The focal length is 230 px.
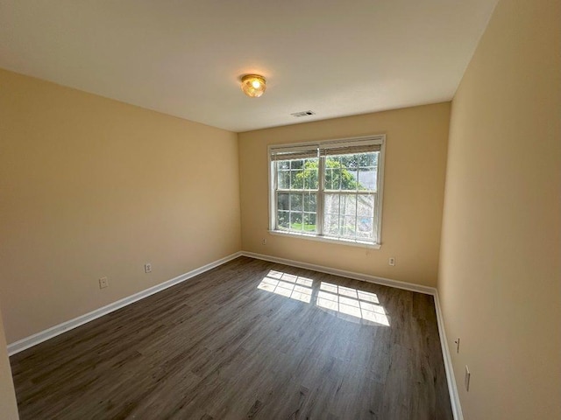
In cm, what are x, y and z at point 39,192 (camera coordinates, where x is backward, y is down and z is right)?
(-218, -17, -226)

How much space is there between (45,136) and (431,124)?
13.6ft

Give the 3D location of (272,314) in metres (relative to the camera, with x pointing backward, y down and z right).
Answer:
(-2.69, 1.21, -0.10)

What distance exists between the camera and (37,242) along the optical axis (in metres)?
2.19

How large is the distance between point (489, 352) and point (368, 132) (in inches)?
111

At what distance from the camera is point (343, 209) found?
3.65m

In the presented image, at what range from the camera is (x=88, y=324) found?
8.27 feet

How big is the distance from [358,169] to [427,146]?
34.8 inches

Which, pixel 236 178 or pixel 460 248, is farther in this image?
pixel 236 178

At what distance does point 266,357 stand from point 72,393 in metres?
1.45

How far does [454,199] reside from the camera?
2156mm

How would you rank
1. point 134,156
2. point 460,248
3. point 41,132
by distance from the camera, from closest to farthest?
point 460,248
point 41,132
point 134,156

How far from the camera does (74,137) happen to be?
2.39 metres

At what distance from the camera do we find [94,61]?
6.00 ft

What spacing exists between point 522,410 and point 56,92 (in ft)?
12.2

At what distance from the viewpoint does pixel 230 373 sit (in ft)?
6.17

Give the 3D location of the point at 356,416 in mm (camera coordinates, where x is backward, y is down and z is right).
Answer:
(-1527, 1354, 498)

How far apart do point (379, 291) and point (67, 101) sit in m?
4.20

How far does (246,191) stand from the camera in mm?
4539

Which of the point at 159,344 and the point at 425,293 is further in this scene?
the point at 425,293

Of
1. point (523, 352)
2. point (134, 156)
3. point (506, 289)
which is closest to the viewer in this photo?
point (523, 352)

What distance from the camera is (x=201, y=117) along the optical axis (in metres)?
3.41
